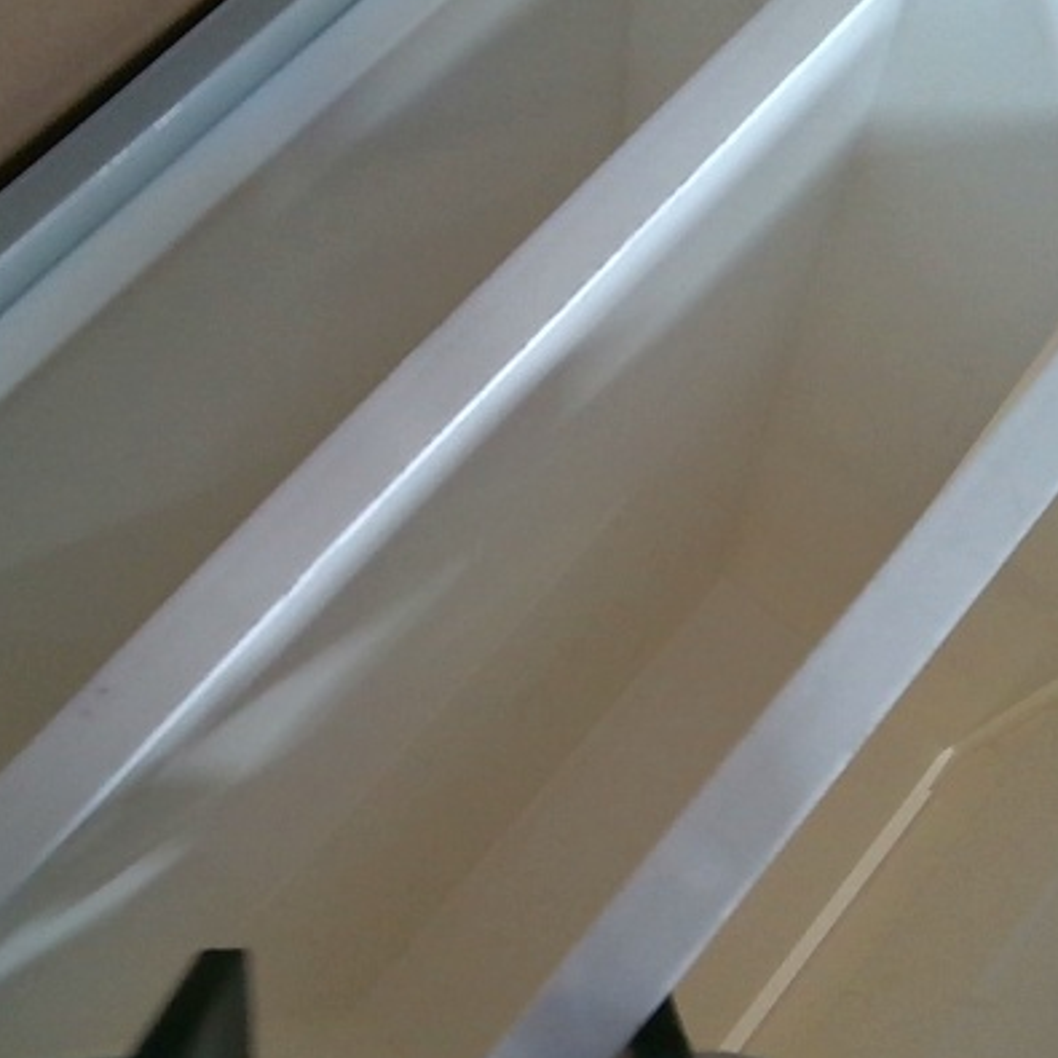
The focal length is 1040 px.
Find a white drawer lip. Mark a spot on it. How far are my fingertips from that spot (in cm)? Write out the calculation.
Where the fingertips would meet: at (428, 998), depth: about 16.4 cm
White drawer lip: at (837, 703), depth: about 13.2 cm
Ahead = object depth - fingertip depth = 13.2 - 16.4 = -3.2 cm
Right of the fingertips: about 5.4 cm
Down from the fingertips: about -5.0 cm
Total distance = sqrt(ahead^2 + right^2 + down^2) = sqrt((-3.2)^2 + 5.4^2 + (-5.0)^2) = 8.0 cm
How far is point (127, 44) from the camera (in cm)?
17.2
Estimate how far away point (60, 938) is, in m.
0.15
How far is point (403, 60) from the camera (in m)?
0.19
